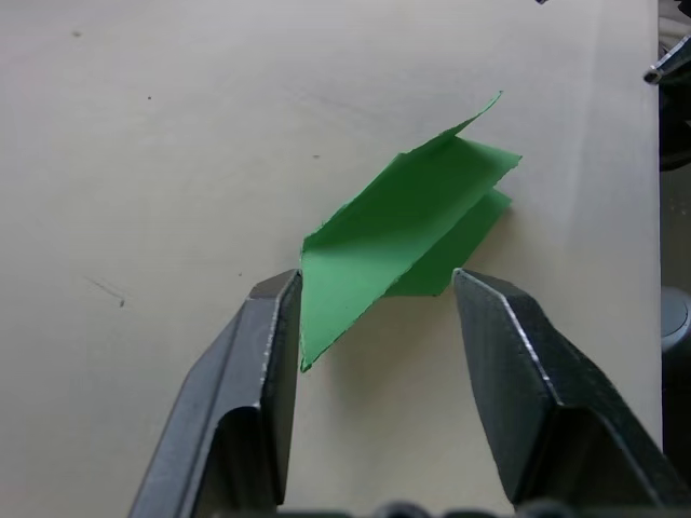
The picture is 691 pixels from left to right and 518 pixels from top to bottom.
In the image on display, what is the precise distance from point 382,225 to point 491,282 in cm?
6.9

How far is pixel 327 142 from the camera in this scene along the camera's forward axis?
0.727ft

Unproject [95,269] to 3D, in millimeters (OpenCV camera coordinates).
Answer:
(-95, 5, 160)

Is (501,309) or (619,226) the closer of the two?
(501,309)

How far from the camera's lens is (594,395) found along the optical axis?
6.0cm

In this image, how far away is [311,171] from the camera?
208 mm

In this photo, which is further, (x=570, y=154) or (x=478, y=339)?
(x=570, y=154)

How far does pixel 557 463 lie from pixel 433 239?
0.09 metres

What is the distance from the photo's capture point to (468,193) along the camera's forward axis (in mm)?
161

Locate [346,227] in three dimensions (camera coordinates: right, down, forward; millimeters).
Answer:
(0, -11, 160)

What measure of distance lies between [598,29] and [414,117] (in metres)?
0.24

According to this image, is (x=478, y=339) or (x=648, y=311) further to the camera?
(x=648, y=311)

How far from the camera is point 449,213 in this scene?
0.15 m

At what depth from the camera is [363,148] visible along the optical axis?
22.4 cm

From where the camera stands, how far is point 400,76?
10.46 inches

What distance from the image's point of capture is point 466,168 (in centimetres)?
16.8

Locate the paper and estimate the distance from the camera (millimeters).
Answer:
(400, 231), 152 millimeters

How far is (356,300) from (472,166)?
0.08m
